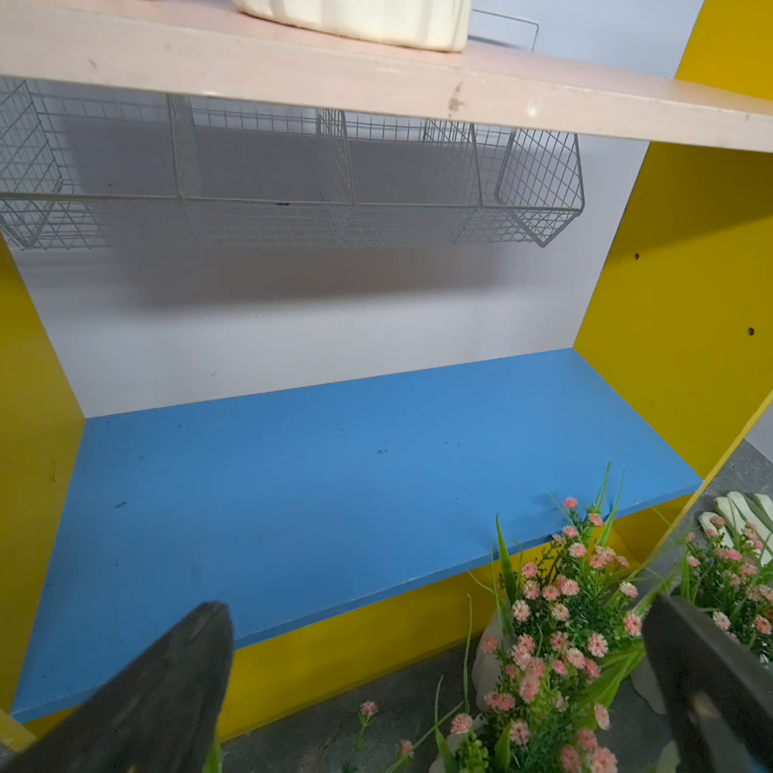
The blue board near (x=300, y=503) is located 0.245m from the end effector's fingertips.
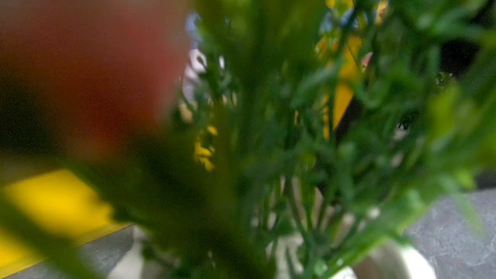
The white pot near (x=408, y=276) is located 0.056m from the end effector's fingertips.
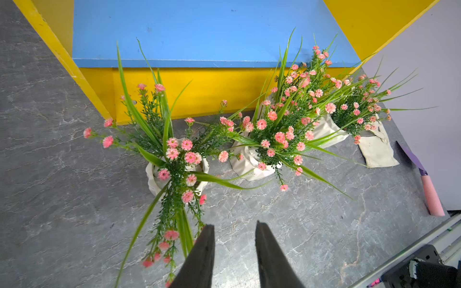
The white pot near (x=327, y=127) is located 0.348m from the end effector's fingertips.
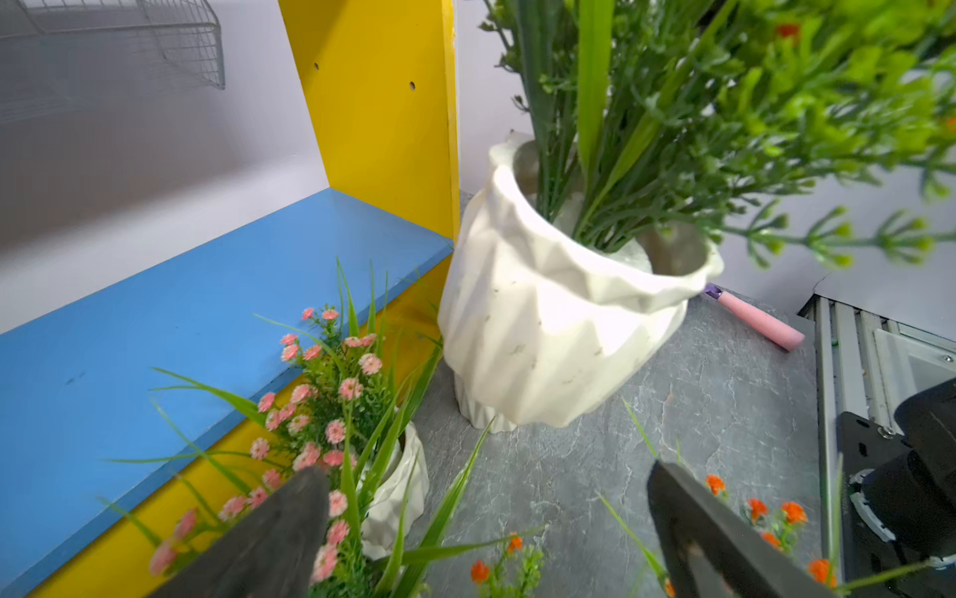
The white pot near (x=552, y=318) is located 0.049m from the end effector's fingertips.
